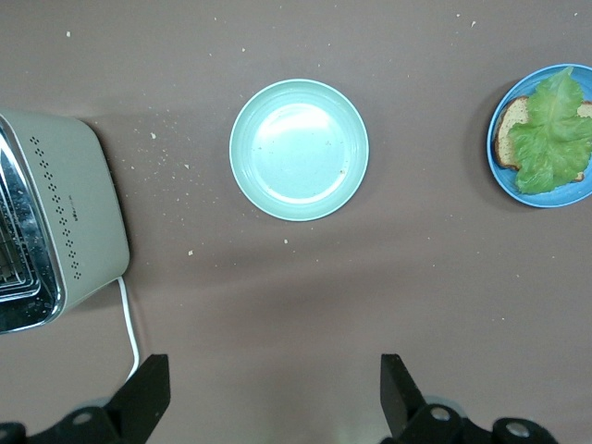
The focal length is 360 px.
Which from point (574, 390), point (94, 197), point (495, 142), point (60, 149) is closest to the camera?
point (60, 149)

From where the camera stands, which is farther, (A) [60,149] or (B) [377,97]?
(B) [377,97]

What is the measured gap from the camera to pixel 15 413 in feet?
2.033

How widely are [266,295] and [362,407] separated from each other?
260 mm

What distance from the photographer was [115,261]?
0.510m

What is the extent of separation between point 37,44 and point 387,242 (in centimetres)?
58.4

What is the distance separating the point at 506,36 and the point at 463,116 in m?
0.120

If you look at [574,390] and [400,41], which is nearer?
[400,41]

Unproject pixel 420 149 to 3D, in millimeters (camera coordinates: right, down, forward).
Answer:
(180, -114, 530)

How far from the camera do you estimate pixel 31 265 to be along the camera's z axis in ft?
1.247

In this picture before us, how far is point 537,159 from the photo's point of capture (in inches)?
19.48

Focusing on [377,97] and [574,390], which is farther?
[574,390]

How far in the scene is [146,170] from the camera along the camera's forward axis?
0.539 metres

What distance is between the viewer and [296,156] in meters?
0.529

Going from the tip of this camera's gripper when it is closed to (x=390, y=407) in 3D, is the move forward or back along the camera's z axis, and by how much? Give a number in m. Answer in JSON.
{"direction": "back", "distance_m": 0.033}

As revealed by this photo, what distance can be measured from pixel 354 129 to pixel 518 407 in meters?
0.549

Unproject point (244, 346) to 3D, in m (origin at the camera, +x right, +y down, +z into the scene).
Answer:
(-0.090, 0.200, 0.594)

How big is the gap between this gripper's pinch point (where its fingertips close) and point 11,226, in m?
0.361

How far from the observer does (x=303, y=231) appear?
55.6cm

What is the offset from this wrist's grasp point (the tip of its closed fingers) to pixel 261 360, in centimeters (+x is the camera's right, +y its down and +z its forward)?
(-5.3, 16.3, 43.5)

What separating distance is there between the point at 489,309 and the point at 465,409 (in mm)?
186

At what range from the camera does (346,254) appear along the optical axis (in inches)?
22.13

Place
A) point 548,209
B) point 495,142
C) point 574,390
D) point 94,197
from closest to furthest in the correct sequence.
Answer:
point 94,197
point 495,142
point 548,209
point 574,390

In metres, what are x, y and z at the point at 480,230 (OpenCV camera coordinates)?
(0.282, 0.007, 0.553)

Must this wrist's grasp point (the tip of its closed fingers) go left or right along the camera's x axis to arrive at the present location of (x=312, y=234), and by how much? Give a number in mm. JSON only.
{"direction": "right", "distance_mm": 31}

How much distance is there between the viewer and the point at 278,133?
0.523m

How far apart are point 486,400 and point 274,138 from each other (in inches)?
22.24
